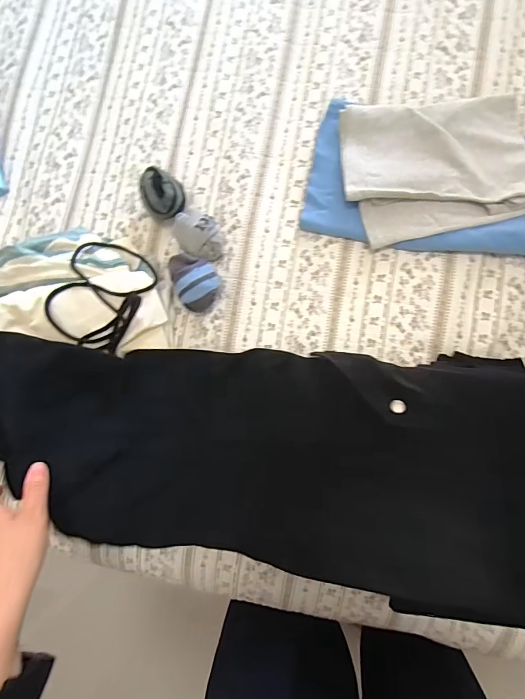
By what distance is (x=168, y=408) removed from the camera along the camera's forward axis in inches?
21.42

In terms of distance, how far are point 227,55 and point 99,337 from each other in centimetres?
50.1

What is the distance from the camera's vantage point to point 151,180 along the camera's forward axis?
0.541m

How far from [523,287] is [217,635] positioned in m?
0.807

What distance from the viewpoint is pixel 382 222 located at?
0.562 m

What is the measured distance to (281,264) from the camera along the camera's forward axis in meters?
0.583

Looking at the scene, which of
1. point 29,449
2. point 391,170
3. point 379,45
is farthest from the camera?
point 379,45

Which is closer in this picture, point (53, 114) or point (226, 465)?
point (226, 465)

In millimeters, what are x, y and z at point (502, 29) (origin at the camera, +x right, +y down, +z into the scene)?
(369, -493, 599)

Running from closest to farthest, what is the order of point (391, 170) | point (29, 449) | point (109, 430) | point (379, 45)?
point (29, 449), point (109, 430), point (391, 170), point (379, 45)

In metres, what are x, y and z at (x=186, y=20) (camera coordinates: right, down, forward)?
(-0.126, -0.547, 0.646)

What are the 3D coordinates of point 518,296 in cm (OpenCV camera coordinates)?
(36.1, -7.4, 54.9)

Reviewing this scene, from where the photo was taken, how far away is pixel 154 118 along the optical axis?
631mm

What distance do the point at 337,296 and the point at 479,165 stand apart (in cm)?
26.7

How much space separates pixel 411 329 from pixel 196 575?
47.2 centimetres

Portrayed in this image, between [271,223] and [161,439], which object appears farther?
[271,223]

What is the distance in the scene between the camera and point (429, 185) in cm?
54.3

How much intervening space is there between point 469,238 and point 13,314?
631 mm

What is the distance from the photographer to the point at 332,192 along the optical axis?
572mm

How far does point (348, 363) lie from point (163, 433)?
0.269 meters

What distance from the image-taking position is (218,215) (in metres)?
0.601

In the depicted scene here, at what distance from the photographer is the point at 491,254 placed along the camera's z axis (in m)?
0.567
